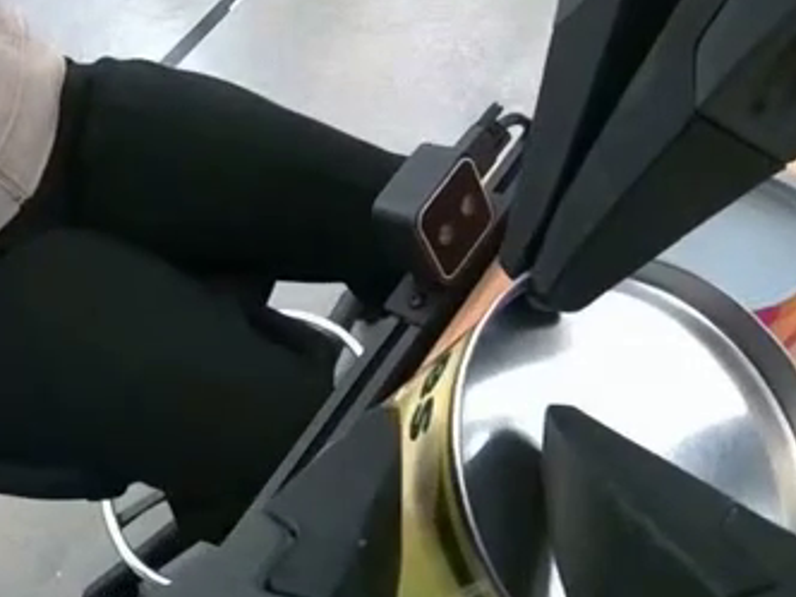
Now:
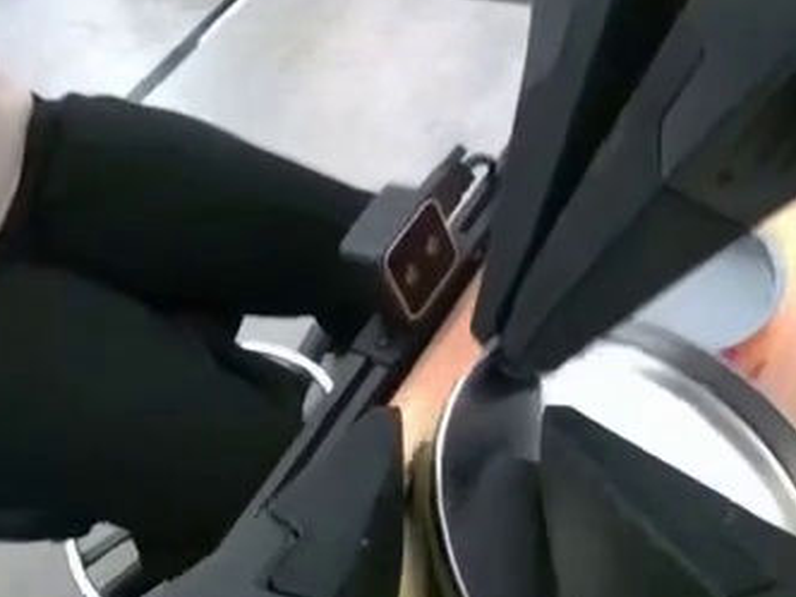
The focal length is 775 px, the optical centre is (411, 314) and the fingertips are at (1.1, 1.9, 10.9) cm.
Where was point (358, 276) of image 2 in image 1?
[391, 235]
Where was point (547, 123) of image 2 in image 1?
[579, 54]
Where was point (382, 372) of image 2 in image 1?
[414, 332]
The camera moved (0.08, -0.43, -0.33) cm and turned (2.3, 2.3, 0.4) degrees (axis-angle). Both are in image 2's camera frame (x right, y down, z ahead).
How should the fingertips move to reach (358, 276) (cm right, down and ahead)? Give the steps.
In image 1: (391, 235)
Lens distortion: small
With the camera's turn undone = (391, 235) rotated by (-2.3, -2.3, -0.4) degrees = (359, 266)
Shift in y = 266 - 276 = -10 px
Pixels from centre = 266 - 314 = -48 px
Depth = (focal length × move down - pixels from centre × move ahead) / shift = (775 × (-0.43) - (-48) × (-0.33)) / (-10) = (-333.25 - 15.84) / (-10) = -349.09 / (-10) = 34.9 cm
Right of the camera = (x - centre x) × depth / focal length = (358 - 411) × 34.9 / 775 = -2.4 cm
Down from the camera = (y - centre y) × depth / focal length = (276 - 314) × 34.9 / 775 = -1.7 cm
From the fingertips = (right, down, depth) - fingertips = (-2.4, -1.7, 34.9) - (1.1, 1.9, 10.9) = (-3.5, -3.6, 24.0) cm
Between the fingers? no
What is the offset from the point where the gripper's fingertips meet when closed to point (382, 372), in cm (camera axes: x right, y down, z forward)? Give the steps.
In image 1: (414, 332)
Lens distortion: small
With the camera's turn undone = (414, 332) rotated by (-2.3, -2.3, -0.4) degrees = (383, 363)
Shift in y = 363 - 372 = -9 px, too small to triangulate
Depth by eye ≈ 35.5 cm
Right of the camera = (x - centre x) × depth / focal length = (382 - 411) × 35.5 / 775 = -1.3 cm
Down from the camera = (y - centre y) × depth / focal length = (372 - 314) × 35.5 / 775 = 2.7 cm
From the fingertips = (right, down, depth) - fingertips = (-1.3, 2.7, 35.5) - (1.1, 1.9, 10.9) = (-2.4, 0.8, 24.6) cm
Between the fingers? no
